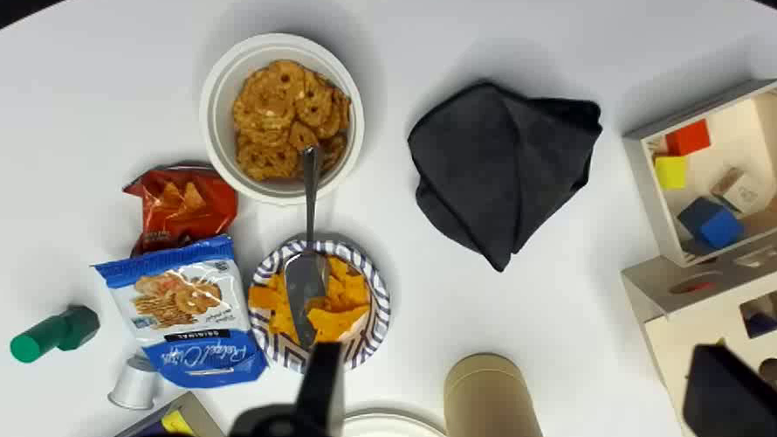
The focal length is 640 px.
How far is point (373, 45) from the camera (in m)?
0.625
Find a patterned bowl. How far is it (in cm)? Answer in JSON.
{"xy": [285, 353], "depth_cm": 68.3}
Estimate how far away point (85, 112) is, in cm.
65.6
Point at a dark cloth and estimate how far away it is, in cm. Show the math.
Location: (502, 146)
Edge pixels: (433, 224), (553, 99)
Apparent size = √((553 - 433)² + (224 - 99)²) = 173 px
Physical size ≈ 16.3 cm
Depth = focal length × physical size / apparent size = 640 × 16.3 / 173 = 60.3 cm
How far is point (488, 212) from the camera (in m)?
0.629
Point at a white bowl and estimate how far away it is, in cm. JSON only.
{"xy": [269, 47], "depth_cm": 58.5}
